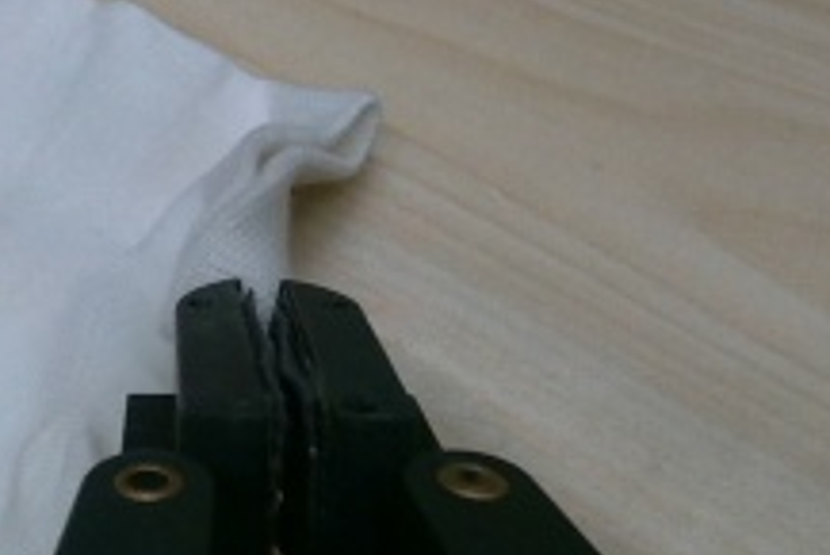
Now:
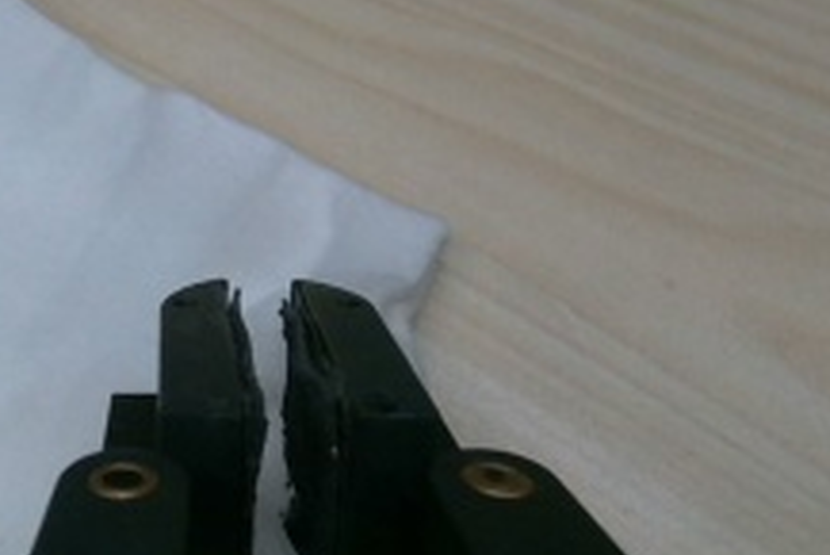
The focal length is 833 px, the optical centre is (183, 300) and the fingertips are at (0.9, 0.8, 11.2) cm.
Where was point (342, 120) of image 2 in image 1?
[281, 27]
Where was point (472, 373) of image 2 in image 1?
[403, 256]
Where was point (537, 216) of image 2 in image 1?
[467, 108]
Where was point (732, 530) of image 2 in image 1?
[652, 389]
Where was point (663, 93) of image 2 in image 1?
out of view
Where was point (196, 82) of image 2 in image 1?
out of view
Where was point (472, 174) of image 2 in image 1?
[405, 71]
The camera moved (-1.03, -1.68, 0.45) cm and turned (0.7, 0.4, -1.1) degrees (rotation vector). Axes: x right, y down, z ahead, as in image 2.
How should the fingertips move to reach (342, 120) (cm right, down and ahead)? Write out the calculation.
In image 1: (281, 27)
Lens distortion: small
Corrected for the turn = (281, 27) rotated by (-0.7, -0.4, 1.1) degrees = (280, 40)
Disparity in y = 40 - 120 = -80 px
Pixels from centre = 40 - 300 = -260 px
Depth = (focal length * move down - pixels from centre * move ahead) / disparity = (833 * (-1.68) - (-260) * 0.45) / (-80) = (-1399.44 - (-117)) / (-80) = -1282.44 / (-80) = 16.0 cm
Right of the camera = (x - centre x) * depth / focal length = (342 - 183) * 16.0 / 833 = 3.1 cm
Down from the camera = (y - centre y) * depth / focal length = (120 - 300) * 16.0 / 833 = -3.5 cm
Offset = (right, down, depth) - fingertips = (3.1, -3.5, 16.0) - (0.9, 0.8, 11.2) = (2.2, -4.3, 4.8) cm
Is that point where the fingertips would close? no
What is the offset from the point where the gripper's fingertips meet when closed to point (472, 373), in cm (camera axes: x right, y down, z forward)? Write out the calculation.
In image 1: (403, 256)
Lens distortion: small
Corrected for the turn = (403, 256) rotated by (-0.7, -0.4, 1.1) degrees = (397, 270)
Disparity in y = 270 - 373 = -103 px
Pixels from centre = 270 - 300 = -30 px
Depth = (focal length * move down - pixels from centre * move ahead) / disparity = (833 * (-1.68) - (-30) * 0.45) / (-103) = (-1399.44 - (-13.5)) / (-103) = -1385.94 / (-103) = 13.5 cm
Right of the camera = (x - centre x) * depth / focal length = (472 - 183) * 13.5 / 833 = 4.7 cm
Down from the camera = (y - centre y) * depth / focal length = (373 - 300) * 13.5 / 833 = 1.2 cm
Offset = (right, down, depth) - fingertips = (4.7, 1.2, 13.5) - (0.9, 0.8, 11.2) = (3.8, 0.4, 2.3) cm
Is that point where the fingertips would close? no
